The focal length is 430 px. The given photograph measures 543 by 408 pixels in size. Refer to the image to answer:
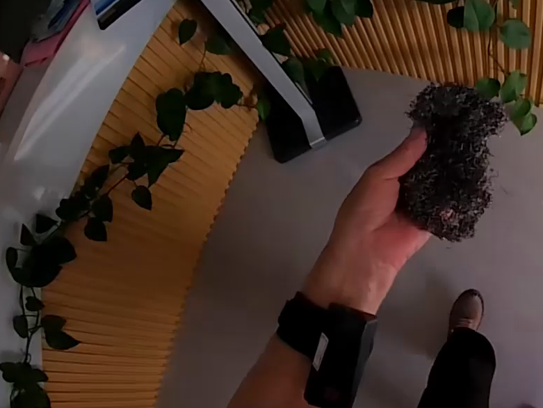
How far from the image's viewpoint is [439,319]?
1.086m

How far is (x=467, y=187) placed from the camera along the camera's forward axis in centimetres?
26.9

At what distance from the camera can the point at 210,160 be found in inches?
63.62

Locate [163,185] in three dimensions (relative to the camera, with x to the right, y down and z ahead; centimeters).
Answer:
(-40.4, -6.9, 155.2)

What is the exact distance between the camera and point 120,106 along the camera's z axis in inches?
46.70

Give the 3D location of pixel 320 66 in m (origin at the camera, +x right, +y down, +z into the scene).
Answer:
(0.169, -0.539, 1.639)

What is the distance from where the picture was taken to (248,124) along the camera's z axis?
1.674 meters

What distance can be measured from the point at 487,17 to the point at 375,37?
1.701ft

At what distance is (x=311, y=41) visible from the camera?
1.556 metres

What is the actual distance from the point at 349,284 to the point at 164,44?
115.4 centimetres

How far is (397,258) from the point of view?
0.291m

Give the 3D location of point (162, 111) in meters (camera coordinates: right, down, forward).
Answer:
(-0.314, -0.251, 1.151)

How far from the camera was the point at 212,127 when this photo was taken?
1543 millimetres

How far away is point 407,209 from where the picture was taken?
0.954ft
